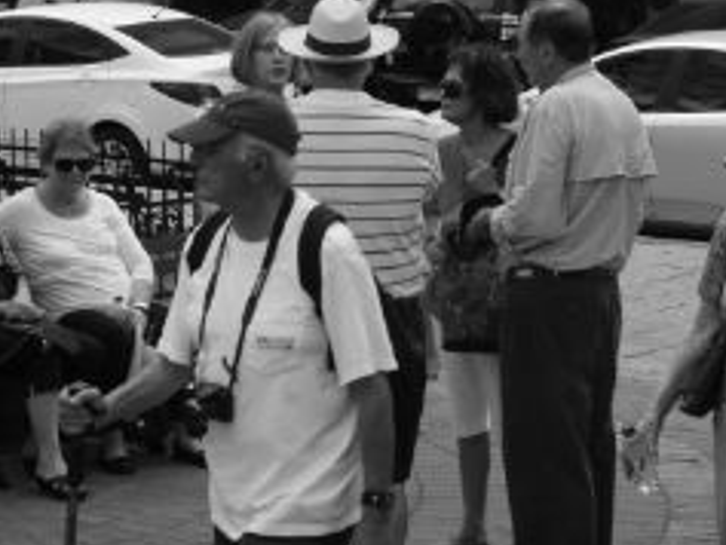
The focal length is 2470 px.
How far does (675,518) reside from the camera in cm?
863

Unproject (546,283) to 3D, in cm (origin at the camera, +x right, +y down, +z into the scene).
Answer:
(51, 3, 688)

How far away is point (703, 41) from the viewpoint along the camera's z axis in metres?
16.3

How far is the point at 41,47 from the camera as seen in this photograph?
59.5ft

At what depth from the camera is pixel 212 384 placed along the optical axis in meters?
5.28

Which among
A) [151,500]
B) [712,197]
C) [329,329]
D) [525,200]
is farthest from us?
[712,197]

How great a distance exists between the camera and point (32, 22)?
1821 cm

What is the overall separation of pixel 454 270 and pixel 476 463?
2.14 ft

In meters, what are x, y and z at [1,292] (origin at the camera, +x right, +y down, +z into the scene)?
(-1.29, 0.07, 8.91)

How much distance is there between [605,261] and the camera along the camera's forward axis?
22.6 feet

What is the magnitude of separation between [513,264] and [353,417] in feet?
5.74

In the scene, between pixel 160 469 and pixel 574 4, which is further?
pixel 160 469

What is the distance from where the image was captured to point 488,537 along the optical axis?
824 cm

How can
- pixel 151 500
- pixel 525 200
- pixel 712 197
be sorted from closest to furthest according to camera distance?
1. pixel 525 200
2. pixel 151 500
3. pixel 712 197

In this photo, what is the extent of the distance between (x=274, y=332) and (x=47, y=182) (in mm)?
3882

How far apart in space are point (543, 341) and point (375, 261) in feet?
1.74

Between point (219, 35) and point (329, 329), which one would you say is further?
point (219, 35)

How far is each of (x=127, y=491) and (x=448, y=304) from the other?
73.4 inches

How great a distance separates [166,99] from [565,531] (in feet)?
35.3

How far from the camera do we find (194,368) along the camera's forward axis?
542 cm

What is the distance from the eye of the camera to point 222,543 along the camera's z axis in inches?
211

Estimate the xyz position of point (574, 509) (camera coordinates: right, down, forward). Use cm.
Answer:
(59, 66, 690)

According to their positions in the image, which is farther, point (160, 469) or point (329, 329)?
point (160, 469)
